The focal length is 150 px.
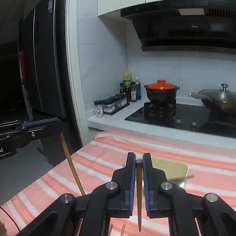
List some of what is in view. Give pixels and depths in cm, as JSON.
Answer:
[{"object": "spoon", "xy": [182, 179], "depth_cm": 34.2}, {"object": "dark fridge", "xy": [42, 66], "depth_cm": 105.9}, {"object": "holder", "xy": [172, 168], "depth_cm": 41.0}]

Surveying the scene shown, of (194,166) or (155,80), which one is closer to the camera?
(194,166)

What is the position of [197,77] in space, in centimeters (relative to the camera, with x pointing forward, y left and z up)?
(99.4, -61.1, 32.4)

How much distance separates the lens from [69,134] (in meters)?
1.084

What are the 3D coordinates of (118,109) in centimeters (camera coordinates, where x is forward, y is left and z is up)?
(109.7, 0.0, 6.7)

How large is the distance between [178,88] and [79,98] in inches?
25.25

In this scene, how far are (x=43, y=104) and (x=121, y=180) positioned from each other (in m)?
1.389

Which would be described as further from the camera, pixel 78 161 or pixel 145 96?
pixel 145 96

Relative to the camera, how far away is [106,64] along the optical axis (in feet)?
3.542

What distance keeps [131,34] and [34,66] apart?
3.124ft

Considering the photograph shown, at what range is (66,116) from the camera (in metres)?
1.044

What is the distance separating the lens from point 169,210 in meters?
0.061

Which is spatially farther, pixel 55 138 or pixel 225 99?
pixel 55 138

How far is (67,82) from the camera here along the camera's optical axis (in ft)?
2.855

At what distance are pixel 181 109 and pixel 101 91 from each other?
1.987ft

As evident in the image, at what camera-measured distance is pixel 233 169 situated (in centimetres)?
44.1

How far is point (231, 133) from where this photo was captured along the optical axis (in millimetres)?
592

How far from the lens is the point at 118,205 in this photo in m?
0.063
